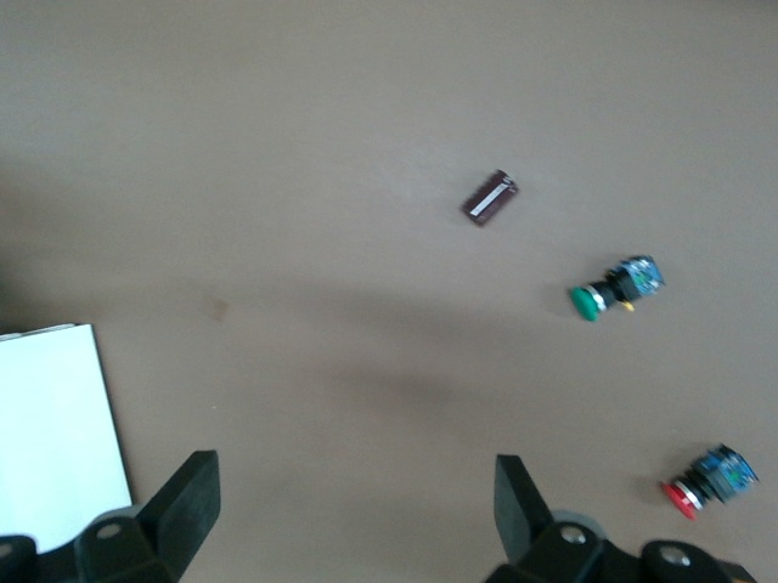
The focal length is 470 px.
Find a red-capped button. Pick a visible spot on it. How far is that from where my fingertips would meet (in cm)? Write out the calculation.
Where the fingertips would meet: pixel (361, 464), depth ≈ 16.4 cm
Red-capped button: pixel (699, 482), depth ≈ 47.2 cm
Ahead = object depth − fingertip depth = 47.2 − 16.4 = 30.8 cm
Right of the fingertips ≈ 32.2 cm
Down from the fingertips ≈ 13.2 cm
Total distance = √(ahead² + right² + down²) = √(30.8² + 32.2² + 13.2²) = 46.5 cm
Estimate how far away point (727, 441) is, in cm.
48.3
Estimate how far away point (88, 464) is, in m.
0.509
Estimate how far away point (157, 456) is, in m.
0.553
